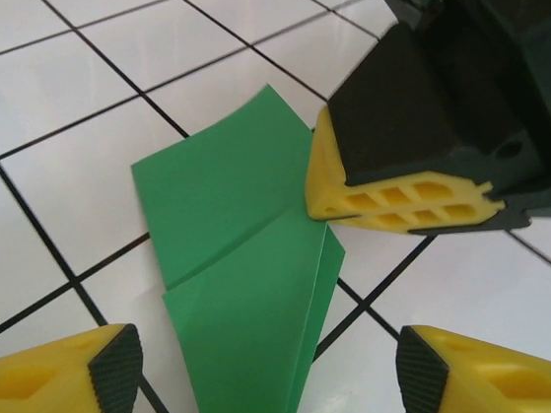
Query: I'm trying to tell which is farther from the camera, the spot at pixel (x=96, y=114) or the spot at pixel (x=497, y=94).
Result: spot at pixel (x=96, y=114)
Query: Depth to the spot at pixel (x=18, y=207), please. Measure in millimeters.
Result: 204
Query: Which is further into the scene, the spot at pixel (x=95, y=76) or the spot at pixel (x=359, y=34)?
Result: spot at pixel (x=359, y=34)
